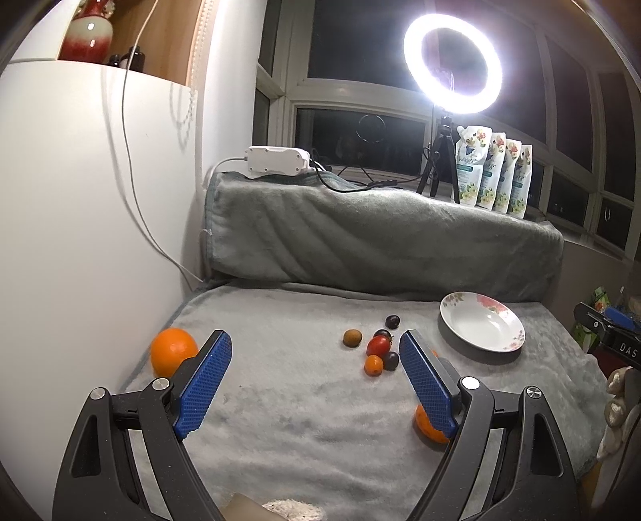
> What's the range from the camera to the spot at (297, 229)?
~42.6 cm.
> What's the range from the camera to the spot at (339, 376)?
~29.5 cm.
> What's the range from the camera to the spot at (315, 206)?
~41.5 cm.
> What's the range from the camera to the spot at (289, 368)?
~30.2 cm.
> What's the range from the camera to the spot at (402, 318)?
~41.2 cm.
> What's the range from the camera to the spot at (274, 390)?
~26.5 cm.
